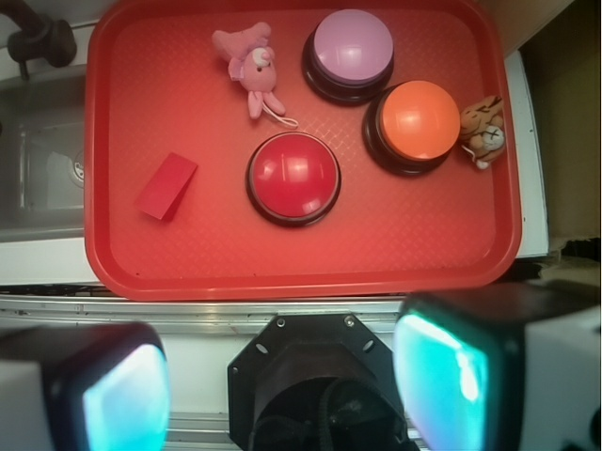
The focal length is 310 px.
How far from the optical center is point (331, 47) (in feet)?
0.890

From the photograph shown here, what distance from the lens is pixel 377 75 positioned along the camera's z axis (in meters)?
0.272

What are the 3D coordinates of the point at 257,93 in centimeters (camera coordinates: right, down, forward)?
(-2.7, -12.7, 28.4)

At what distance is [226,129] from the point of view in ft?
0.979

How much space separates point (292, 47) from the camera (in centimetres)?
30.3

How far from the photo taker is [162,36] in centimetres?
30.3

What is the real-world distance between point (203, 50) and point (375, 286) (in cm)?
28.4

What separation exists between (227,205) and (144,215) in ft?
0.262

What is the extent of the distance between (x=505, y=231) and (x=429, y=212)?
0.075m

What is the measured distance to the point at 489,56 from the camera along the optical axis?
11.58 inches

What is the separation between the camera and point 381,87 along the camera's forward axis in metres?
0.288

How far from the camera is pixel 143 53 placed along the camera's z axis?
0.301 metres

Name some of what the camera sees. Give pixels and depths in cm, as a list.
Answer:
- block (167, 187): 28.2 cm
- tray (281, 267): 29.4 cm
- red button (293, 175): 27.0 cm

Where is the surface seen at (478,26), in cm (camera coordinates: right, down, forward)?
(20.0, -21.1, 29.7)
